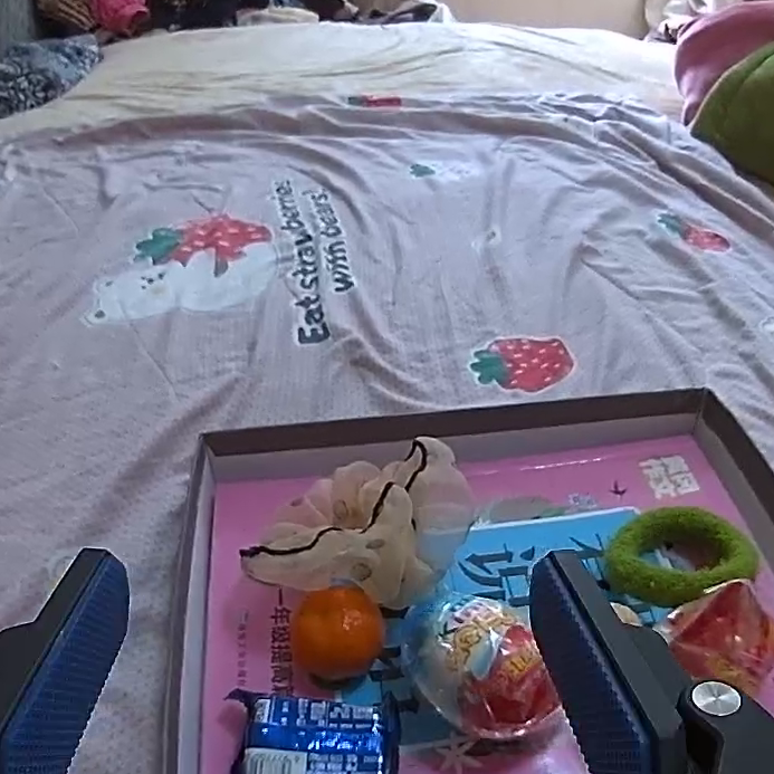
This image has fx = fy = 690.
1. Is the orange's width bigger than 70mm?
no
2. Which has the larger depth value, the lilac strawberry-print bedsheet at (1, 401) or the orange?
lilac strawberry-print bedsheet
